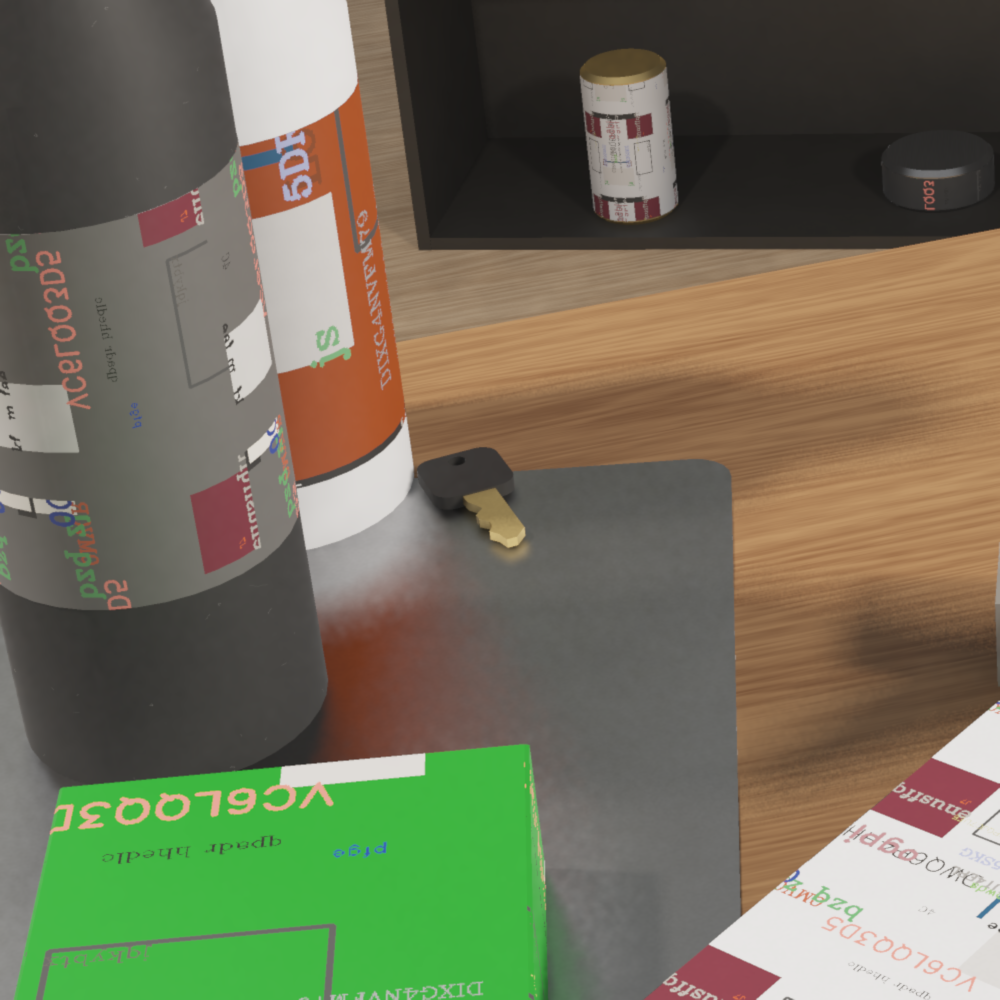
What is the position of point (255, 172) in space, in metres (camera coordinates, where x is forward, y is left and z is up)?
(0.585, 0.048, 0.065)

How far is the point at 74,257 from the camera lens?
1.644 ft

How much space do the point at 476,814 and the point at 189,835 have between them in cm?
4.8

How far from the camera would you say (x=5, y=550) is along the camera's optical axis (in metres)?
0.540

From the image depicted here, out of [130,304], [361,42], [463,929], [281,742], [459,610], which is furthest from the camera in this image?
[361,42]

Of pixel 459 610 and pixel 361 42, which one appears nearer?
pixel 459 610

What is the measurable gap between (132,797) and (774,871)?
0.112 meters

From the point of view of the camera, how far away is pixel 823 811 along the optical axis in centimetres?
52.6

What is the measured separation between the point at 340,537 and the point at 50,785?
0.319ft

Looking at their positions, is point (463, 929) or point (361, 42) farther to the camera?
point (361, 42)

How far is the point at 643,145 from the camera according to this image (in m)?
2.248

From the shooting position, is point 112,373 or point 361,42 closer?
point 112,373

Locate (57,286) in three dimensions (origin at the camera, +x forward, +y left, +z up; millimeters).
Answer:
(504, 75, 36)

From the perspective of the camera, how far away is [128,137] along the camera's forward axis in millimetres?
495

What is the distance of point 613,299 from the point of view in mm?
2197

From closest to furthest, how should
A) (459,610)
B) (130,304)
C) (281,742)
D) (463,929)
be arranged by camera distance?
(463,929), (130,304), (281,742), (459,610)

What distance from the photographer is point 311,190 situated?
59.3cm

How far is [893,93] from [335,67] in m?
1.824

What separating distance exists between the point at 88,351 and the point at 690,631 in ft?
0.460

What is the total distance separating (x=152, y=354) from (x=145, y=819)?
0.264 ft

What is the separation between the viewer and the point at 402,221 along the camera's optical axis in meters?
2.363

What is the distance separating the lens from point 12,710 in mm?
585

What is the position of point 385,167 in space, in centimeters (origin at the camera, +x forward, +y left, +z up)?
(246.3, 9.6, 27.7)
